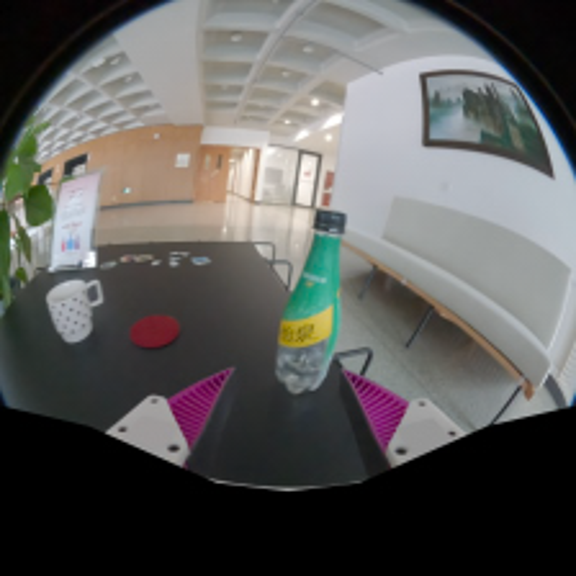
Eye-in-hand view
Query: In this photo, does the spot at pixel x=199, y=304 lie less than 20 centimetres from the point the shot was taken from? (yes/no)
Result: No.
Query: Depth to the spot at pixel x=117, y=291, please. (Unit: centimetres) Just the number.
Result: 40.4
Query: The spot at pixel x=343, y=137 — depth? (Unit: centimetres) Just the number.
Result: 306.7
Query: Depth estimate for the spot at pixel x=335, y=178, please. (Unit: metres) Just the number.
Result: 3.447
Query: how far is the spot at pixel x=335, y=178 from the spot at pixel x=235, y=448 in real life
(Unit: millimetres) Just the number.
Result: 3929
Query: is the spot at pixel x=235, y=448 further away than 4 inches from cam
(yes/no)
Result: Yes.
